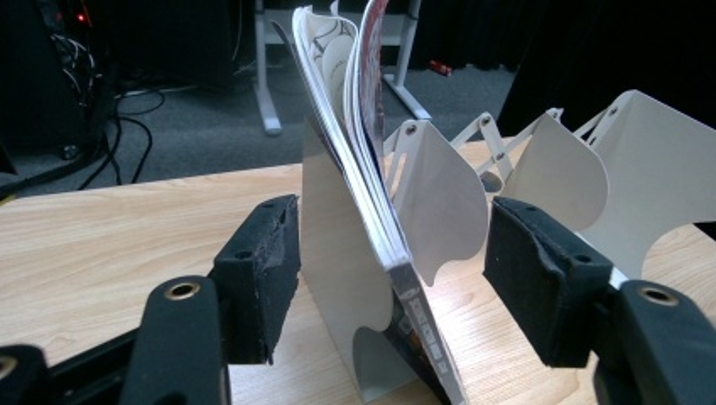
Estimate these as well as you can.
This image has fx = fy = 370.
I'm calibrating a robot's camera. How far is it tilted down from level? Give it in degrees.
44

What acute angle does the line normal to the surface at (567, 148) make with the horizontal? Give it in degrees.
2

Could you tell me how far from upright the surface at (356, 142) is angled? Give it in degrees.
61

